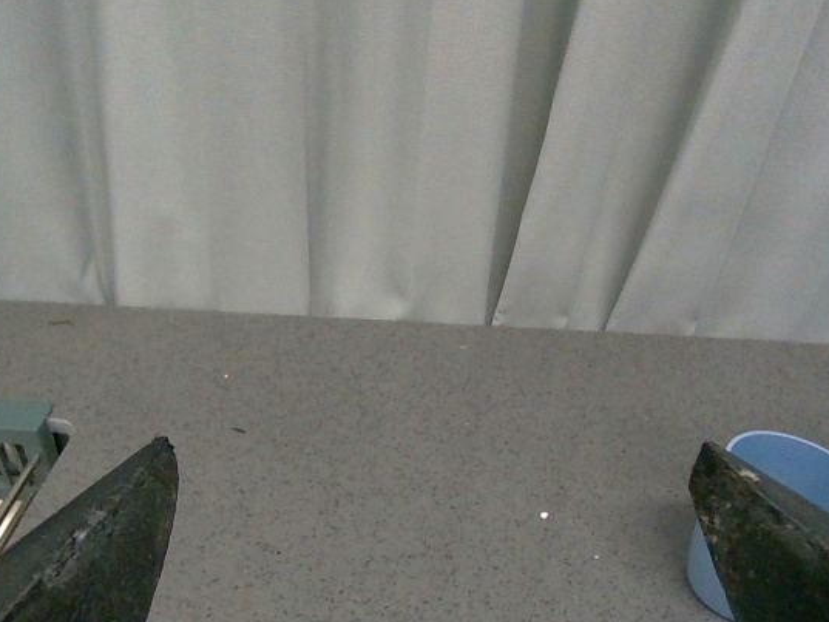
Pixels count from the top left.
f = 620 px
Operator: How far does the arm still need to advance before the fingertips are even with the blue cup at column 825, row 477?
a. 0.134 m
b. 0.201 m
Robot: b. 0.201 m
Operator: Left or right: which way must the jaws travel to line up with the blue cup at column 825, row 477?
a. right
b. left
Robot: a. right
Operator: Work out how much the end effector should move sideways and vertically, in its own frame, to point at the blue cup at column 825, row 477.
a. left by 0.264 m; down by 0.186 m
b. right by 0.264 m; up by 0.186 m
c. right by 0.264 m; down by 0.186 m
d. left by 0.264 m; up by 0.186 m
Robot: c. right by 0.264 m; down by 0.186 m
